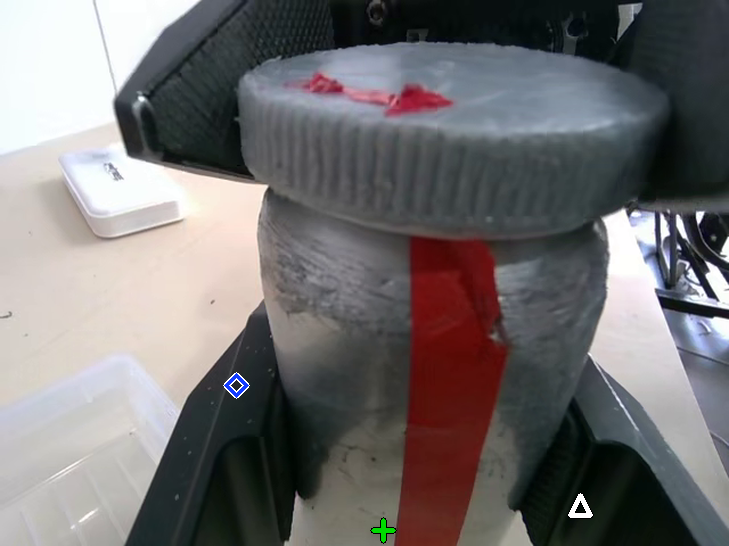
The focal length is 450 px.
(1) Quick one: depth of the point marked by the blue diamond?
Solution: 6.5 cm
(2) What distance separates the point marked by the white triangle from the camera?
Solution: 6.2 cm
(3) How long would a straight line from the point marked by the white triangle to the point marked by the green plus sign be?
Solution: 2.8 cm
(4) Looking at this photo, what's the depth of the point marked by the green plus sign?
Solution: 6.7 cm
